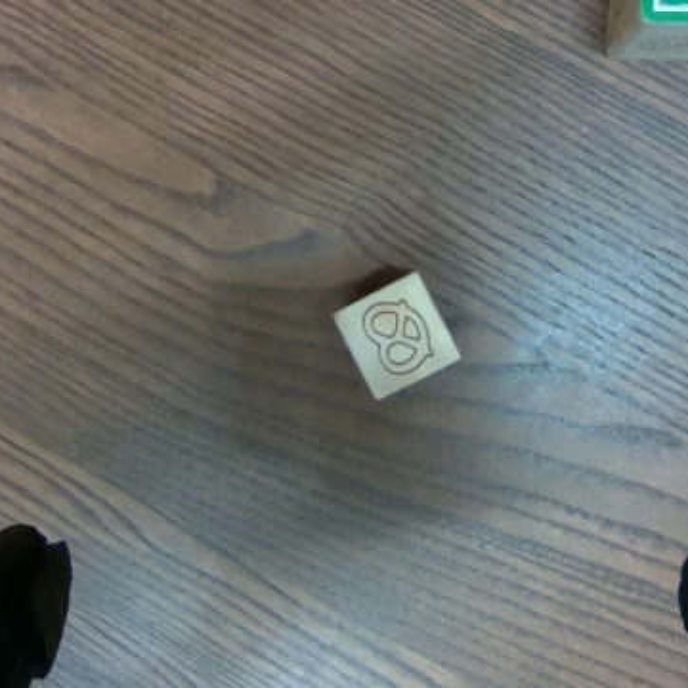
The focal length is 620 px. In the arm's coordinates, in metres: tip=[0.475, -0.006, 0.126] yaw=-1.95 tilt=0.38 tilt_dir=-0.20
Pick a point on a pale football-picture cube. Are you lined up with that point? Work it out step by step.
Pale football-picture cube: pixel (394, 331)
Going straight down, the gripper lands at: (374, 409)
Offset right in the image ~ 0.006 m
Offset up in the image ~ 0.030 m
Image right, in the arm's axes = (cos(yaw), sin(yaw)) = (cos(-1.95), sin(-1.95)) = (-0.370, -0.929)
Image up, in the arm's axes = (-sin(yaw), cos(yaw)) = (0.929, -0.370)
Move = offset right * image right + offset up * image up = 0.006 * (-0.370, -0.929) + 0.030 * (0.929, -0.370) = (0.026, -0.017) m
Goal = tip + move = (0.475, -0.006) + (0.026, -0.017) = (0.501, -0.023) m
Length of the move = sqrt(0.026**2 + (-0.017)**2) = 0.031 m
Lined up (within 0.02 m)? 0.031 >= 0.02, so no
